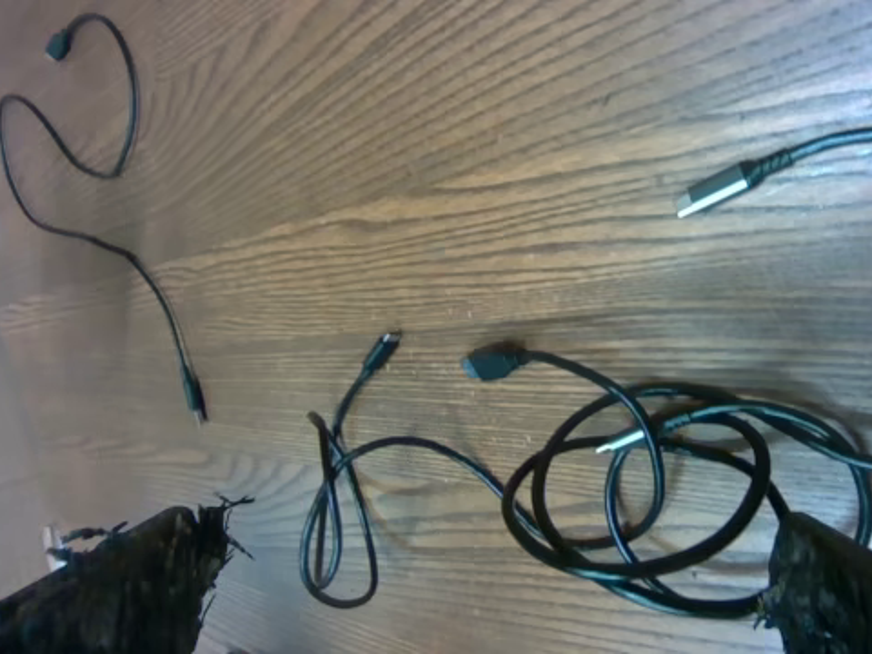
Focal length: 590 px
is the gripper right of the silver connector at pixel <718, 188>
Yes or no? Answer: No.
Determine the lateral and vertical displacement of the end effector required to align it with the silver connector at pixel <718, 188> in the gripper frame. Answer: 8.1 cm right / 2.6 cm up.
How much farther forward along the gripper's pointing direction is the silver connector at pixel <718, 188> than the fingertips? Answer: 14.9 cm.
